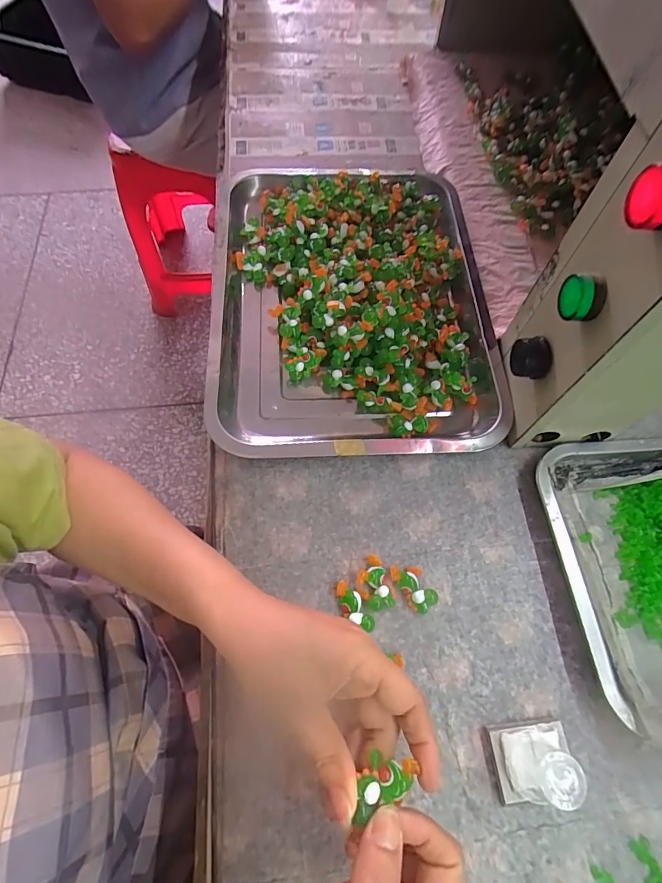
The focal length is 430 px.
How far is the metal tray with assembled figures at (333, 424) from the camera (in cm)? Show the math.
Opposite edges: (203, 399), (511, 399)
Physical size ~ 30.6 cm
Size in the image = 511 - 203 = 308 px
Distance from the camera = focal length * physical size / size in the image = 430 * 30.6 / 308 = 42.7 cm
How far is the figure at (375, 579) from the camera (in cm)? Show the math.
Opposite edges: (366, 556), (389, 607)
Physical size ~ 4.2 cm
Size in the image = sqrt((389 - 366)**2 + (607 - 556)**2) = 56 px
Distance from the camera = focal length * physical size / size in the image = 430 * 4.2 / 56 = 32.2 cm
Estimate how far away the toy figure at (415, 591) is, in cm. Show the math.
Opposite edges: (392, 566), (427, 611)
Physical size ~ 4.3 cm
Size in the image = sqrt((427 - 392)**2 + (611 - 566)**2) = 57 px
Distance from the camera = focal length * physical size / size in the image = 430 * 4.3 / 57 = 32.4 cm
